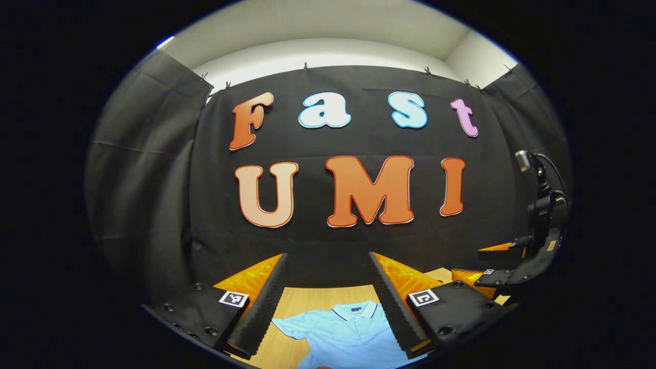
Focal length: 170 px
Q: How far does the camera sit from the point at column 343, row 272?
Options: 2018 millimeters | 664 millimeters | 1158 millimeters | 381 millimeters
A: 664 millimeters
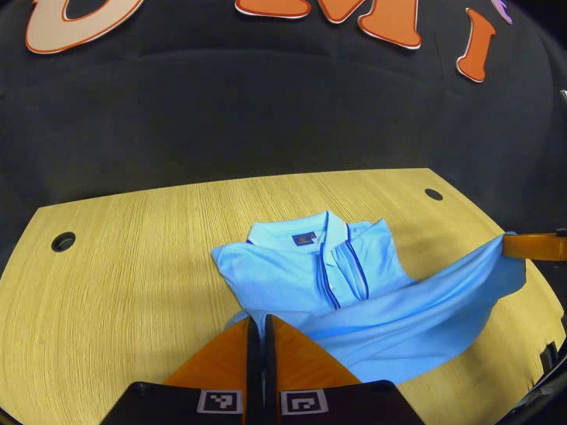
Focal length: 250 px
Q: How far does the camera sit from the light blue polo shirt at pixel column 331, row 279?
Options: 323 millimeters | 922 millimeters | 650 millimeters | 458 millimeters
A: 323 millimeters
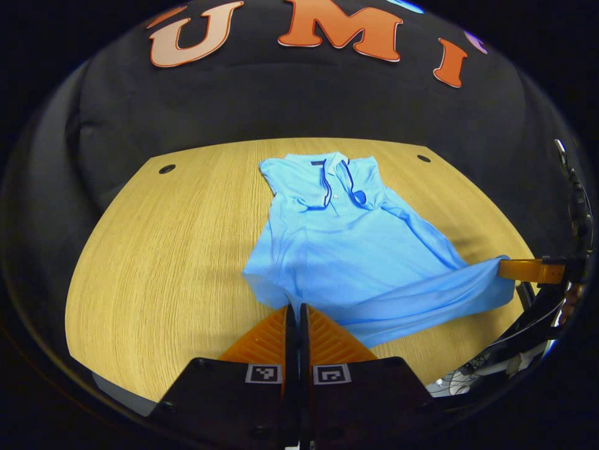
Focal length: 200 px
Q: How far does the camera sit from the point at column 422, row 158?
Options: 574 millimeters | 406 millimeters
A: 574 millimeters
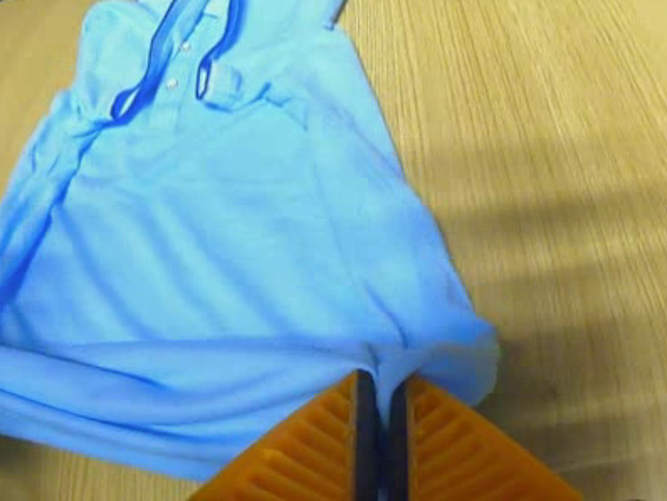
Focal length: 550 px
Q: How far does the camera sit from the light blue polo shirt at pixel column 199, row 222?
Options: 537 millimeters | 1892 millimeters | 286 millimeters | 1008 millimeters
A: 286 millimeters
